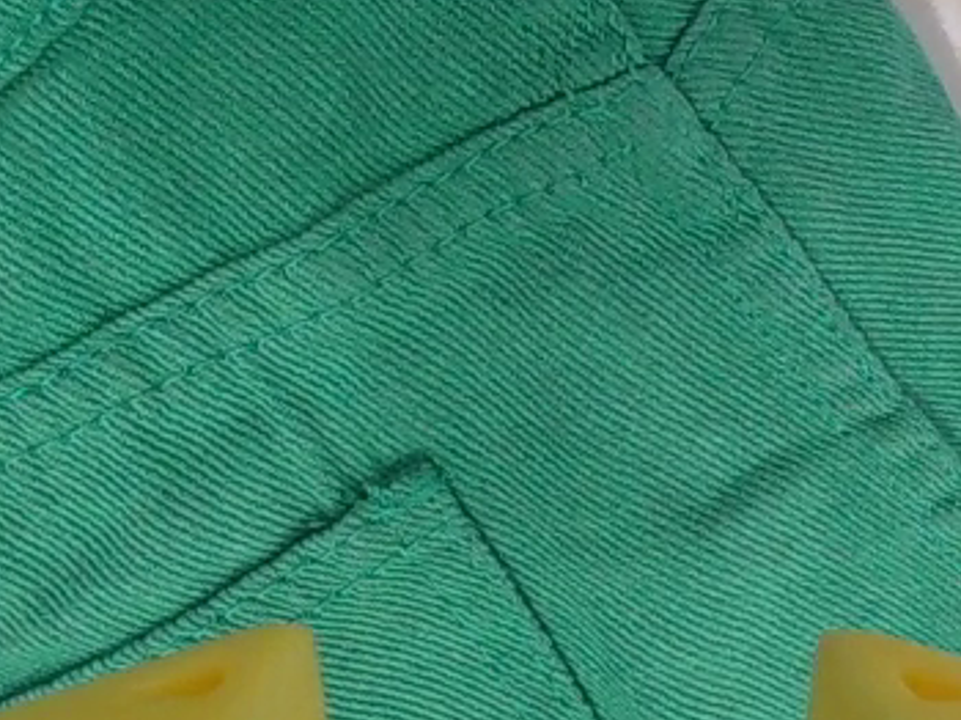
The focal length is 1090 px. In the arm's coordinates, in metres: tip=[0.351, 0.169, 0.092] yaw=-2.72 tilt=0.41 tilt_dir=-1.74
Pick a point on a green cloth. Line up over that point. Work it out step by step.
Green cloth: at (330, 147)
Where the gripper would land: (454, 461)
Offset right in the picture ≈ -0.016 m
Offset up in the picture ≈ 0.047 m
Picture right, in the arm's axes = (cos(yaw), sin(yaw)) = (cos(-2.72), sin(-2.72)) = (-0.912, -0.409)
Picture up, in the arm's axes = (-sin(yaw), cos(yaw)) = (0.409, -0.912)
Move = offset right · picture right + offset up · picture up = -0.016 · (-0.912, -0.409) + 0.047 · (0.409, -0.912) = (0.034, -0.036) m
Goal = tip + move = (0.351, 0.169) + (0.034, -0.036) = (0.385, 0.133) m
Length of the move = √(0.034² + (-0.036)²) = 0.050 m
Lined up to begin with (within 0.02 m)? 0.050 ≥ 0.02, so no
